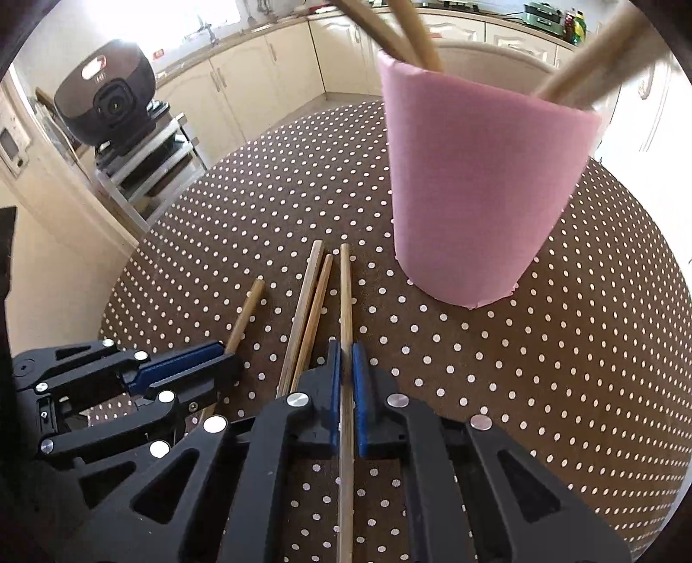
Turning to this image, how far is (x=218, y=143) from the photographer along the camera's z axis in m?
1.23

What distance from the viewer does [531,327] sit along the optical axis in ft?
0.35

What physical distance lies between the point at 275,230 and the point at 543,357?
0.17m

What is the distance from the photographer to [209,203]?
19.6 centimetres

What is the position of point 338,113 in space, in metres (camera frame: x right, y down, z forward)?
(-0.007, -0.177, 0.238)

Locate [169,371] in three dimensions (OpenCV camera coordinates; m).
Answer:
(-0.082, 0.041, 0.101)

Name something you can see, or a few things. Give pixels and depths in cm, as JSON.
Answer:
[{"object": "pink cup", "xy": [480, 195], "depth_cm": 7.0}, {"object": "bench", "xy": [562, 368], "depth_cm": 9.4}]

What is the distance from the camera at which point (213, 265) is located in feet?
0.53

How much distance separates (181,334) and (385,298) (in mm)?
121

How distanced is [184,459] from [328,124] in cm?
26.8

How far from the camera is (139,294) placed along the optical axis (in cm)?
16.3

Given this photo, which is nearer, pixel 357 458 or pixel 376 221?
pixel 357 458

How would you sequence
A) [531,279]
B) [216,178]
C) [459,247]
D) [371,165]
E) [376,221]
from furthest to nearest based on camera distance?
1. [216,178]
2. [371,165]
3. [376,221]
4. [531,279]
5. [459,247]

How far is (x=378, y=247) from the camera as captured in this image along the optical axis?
0.14 m

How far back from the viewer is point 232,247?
0.544ft

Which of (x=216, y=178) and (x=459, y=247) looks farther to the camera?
(x=216, y=178)

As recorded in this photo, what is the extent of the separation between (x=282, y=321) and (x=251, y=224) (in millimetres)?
78

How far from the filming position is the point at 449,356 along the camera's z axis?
0.361 feet
